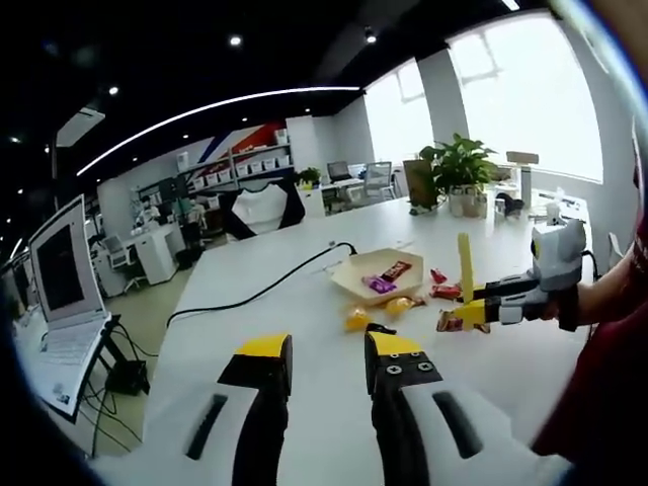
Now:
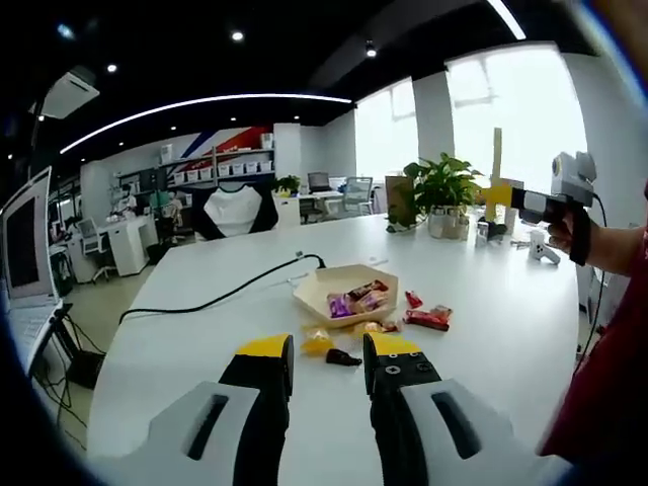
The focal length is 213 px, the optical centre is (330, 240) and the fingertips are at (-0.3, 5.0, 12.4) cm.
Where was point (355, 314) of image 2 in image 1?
[387, 292]
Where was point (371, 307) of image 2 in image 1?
[400, 285]
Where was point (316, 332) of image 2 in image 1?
[355, 310]
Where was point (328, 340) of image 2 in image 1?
[366, 316]
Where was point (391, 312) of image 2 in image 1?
[418, 288]
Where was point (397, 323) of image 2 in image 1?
[424, 297]
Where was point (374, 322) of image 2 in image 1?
[404, 297]
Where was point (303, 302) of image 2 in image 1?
[340, 286]
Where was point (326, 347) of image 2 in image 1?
[365, 322]
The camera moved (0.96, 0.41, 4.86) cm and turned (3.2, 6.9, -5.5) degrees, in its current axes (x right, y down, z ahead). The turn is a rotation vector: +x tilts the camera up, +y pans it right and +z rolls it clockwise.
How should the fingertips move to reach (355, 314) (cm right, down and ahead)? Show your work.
Same point in image 1: (387, 292)
Lens distortion: small
Without the rotation = (387, 292) rotated by (-3.2, -6.9, 5.5) degrees = (355, 307)
Disparity in y = 307 - 314 = -7 px, too small to triangulate
Depth by eye ~ 35.8 cm
Right of the camera ~ 4.5 cm
Down from the camera ~ 13.1 cm
From the fingertips = (right, down, depth) - fingertips = (4.5, 13.1, 35.8) - (-0.3, 5.0, 12.4) = (4.8, 8.1, 23.4) cm
Would the fingertips close on that exact spot? no
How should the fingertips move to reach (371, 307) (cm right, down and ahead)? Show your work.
Same point in image 1: (400, 285)
Lens distortion: small
Without the rotation = (400, 285) rotated by (-3.2, -6.9, 5.5) degrees = (368, 301)
Disparity in y = 301 - 307 = -6 px, too small to triangulate
Depth by eye ~ 36.7 cm
Right of the camera ~ 7.3 cm
Down from the camera ~ 12.1 cm
From the fingertips = (right, down, depth) - fingertips = (7.3, 12.1, 36.7) - (-0.3, 5.0, 12.4) = (7.6, 7.1, 24.3) cm
Would the fingertips close on that exact spot? no
